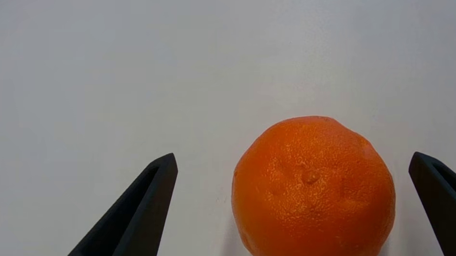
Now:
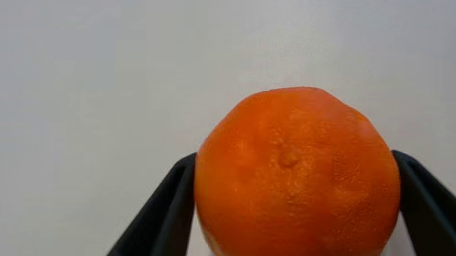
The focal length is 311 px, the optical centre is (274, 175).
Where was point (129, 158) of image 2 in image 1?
hidden
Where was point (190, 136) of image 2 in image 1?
[219, 145]
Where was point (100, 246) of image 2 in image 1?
hidden
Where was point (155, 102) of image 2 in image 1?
[188, 115]
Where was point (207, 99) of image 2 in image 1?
[233, 113]
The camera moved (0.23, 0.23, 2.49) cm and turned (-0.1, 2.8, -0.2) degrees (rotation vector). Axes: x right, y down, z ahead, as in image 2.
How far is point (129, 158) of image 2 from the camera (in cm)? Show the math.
In image 1: hidden, so can't triangulate
Estimated depth ≈ 17.7 cm
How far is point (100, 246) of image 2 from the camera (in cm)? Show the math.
In image 1: hidden, so can't triangulate
Estimated depth ≈ 15.9 cm
